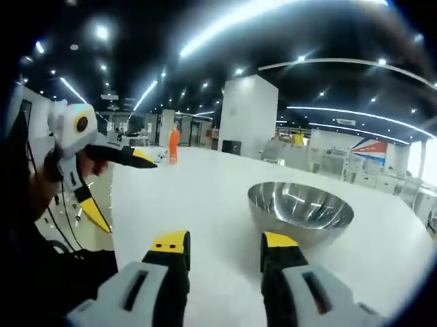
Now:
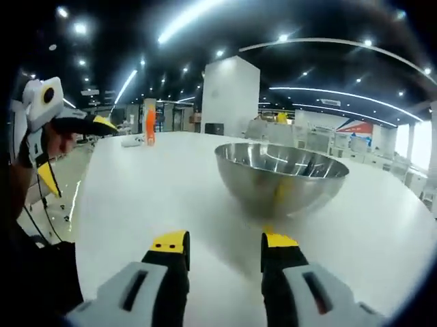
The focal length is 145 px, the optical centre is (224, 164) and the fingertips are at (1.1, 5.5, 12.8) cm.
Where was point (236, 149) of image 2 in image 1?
[264, 189]
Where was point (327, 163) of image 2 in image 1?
[338, 205]
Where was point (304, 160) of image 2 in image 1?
[320, 200]
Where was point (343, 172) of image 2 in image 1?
[349, 217]
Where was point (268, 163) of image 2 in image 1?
[288, 203]
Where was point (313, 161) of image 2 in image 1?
[326, 202]
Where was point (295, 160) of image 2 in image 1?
[312, 200]
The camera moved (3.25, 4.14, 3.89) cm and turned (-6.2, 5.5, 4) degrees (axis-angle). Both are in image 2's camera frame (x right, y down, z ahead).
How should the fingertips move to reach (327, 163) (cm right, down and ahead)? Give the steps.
Same point in image 1: (338, 205)
Lens distortion: too large to triangulate
Depth ≈ 18.7 cm
Right of the camera ≈ 16.2 cm
Down from the camera ≈ -0.2 cm
Offset = (right, down, depth) - fingertips = (16.2, -0.2, 18.7) - (1.1, 5.5, 12.8) = (15.1, -5.7, 5.9) cm
Between the fingers? no
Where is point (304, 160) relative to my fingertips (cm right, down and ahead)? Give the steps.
Same point in image 1: (320, 200)
Lens distortion: too large to triangulate
Depth ≈ 22.5 cm
Right of the camera ≈ 13.9 cm
Down from the camera ≈ -0.7 cm
Offset = (right, down, depth) - fingertips = (13.9, -0.7, 22.5) - (1.1, 5.5, 12.8) = (12.8, -6.2, 9.7) cm
Between the fingers? no
